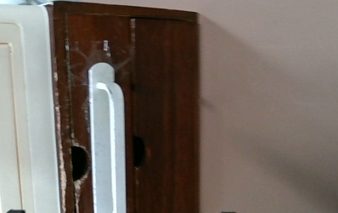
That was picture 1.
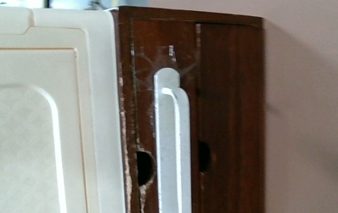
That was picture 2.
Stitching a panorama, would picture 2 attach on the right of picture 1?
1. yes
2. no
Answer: 2
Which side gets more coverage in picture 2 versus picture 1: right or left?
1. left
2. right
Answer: 1
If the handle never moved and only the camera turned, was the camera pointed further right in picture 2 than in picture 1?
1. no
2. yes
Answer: 1
